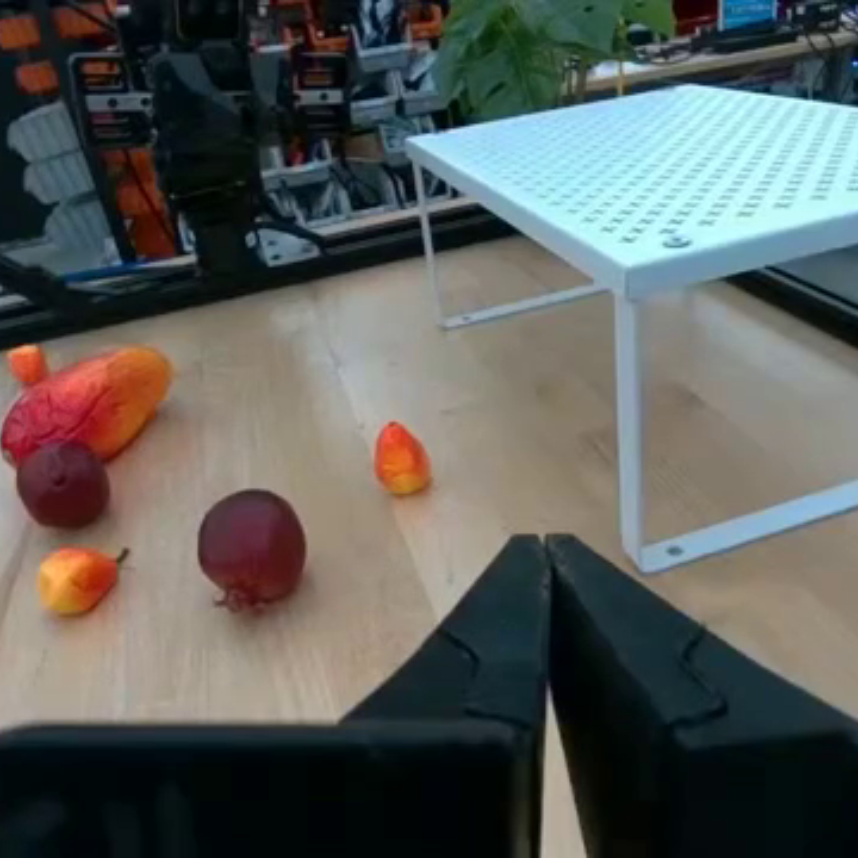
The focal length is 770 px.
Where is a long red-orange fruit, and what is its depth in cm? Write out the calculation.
Pixel: (91, 403)
Opposite edges: (1, 441), (169, 385)
Apparent span = √((169 − 1)² + (441 − 385)²) = 177 px
Real span ≈ 9.8 cm
Depth = focal length × real span ÷ apparent span = 770 × 9.8 ÷ 177 = 42.6 cm
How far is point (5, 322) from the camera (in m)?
0.638
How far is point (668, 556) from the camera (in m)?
0.319
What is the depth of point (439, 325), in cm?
53.8
